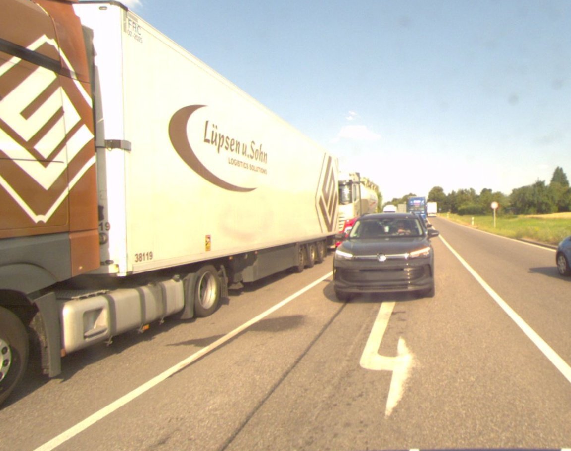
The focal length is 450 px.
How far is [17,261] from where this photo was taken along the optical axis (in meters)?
4.61

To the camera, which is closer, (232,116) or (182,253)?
(182,253)

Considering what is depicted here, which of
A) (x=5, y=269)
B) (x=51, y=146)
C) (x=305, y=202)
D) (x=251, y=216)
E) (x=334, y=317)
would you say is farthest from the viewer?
(x=305, y=202)

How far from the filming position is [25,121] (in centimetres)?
470

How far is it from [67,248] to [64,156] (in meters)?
0.89

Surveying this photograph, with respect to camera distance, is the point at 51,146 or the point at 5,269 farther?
the point at 51,146

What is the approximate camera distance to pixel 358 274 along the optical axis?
7.48m

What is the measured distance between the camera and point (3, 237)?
4.49 meters

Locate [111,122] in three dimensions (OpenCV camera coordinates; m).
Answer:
(-1.76, -1.12, 5.69)

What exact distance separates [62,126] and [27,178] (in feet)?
2.18

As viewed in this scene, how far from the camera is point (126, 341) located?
5911 millimetres

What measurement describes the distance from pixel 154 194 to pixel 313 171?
332 inches

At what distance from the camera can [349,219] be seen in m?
20.1

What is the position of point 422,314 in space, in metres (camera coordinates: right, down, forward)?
(2.29, 1.49, 7.15)

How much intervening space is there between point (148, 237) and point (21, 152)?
1824mm

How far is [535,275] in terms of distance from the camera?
10.3 m

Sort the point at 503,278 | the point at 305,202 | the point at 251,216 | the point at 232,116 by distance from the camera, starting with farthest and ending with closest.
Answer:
1. the point at 305,202
2. the point at 503,278
3. the point at 251,216
4. the point at 232,116

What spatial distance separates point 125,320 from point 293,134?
764 centimetres

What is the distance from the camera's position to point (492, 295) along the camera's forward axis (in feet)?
27.3

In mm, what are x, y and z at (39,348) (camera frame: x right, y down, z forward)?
(-2043, 1096, 4812)

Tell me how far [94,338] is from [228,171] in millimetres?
3891

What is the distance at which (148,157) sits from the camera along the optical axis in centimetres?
629

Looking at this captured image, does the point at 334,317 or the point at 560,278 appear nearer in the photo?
the point at 334,317
